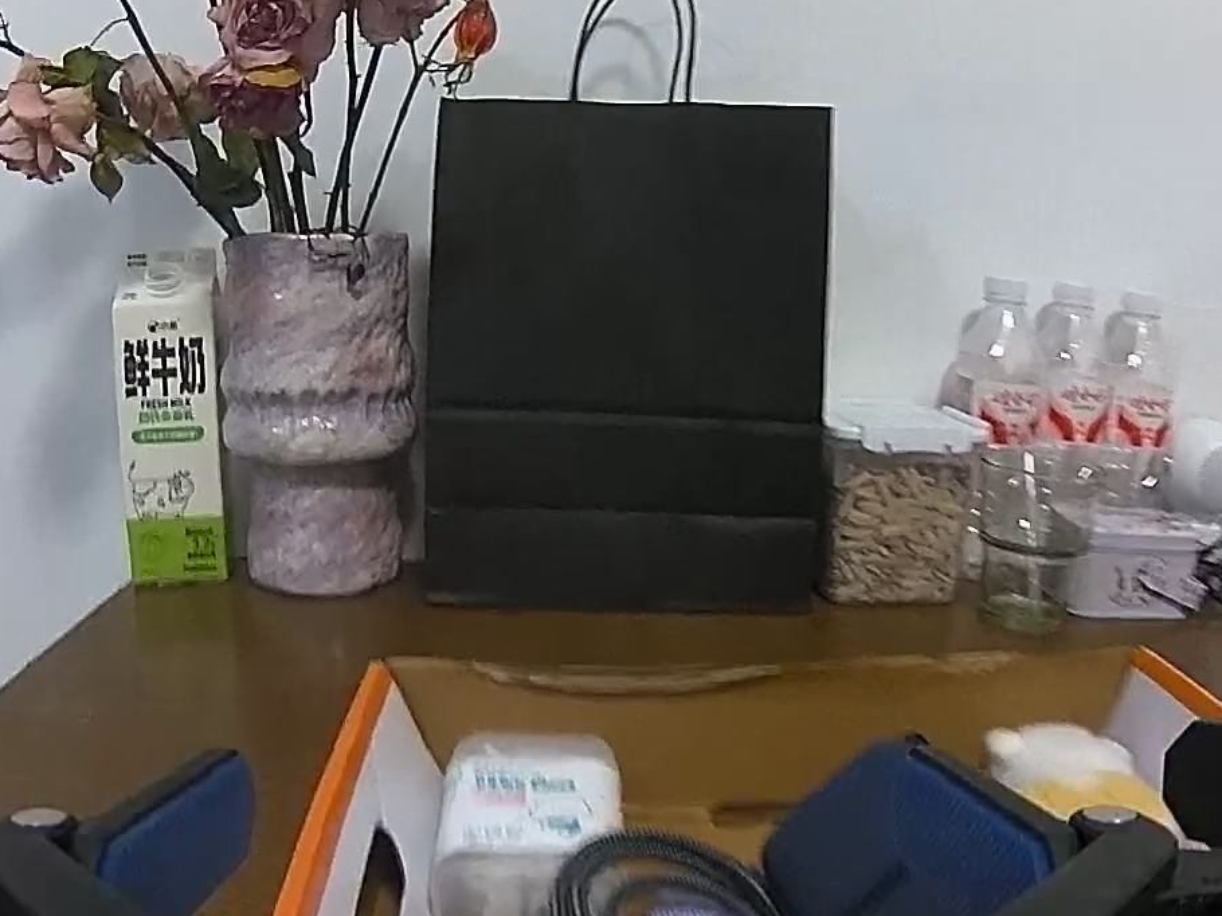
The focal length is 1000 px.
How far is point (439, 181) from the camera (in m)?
0.602
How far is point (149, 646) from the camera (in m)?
0.563
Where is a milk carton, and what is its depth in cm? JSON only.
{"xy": [169, 437], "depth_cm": 64.8}
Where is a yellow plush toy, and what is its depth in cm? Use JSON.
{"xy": [1068, 766], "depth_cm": 33.5}
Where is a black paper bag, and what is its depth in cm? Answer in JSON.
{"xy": [631, 361], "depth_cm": 62.0}
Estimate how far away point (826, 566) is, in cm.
65.9
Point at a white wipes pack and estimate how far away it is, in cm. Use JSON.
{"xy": [523, 811], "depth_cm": 32.6}
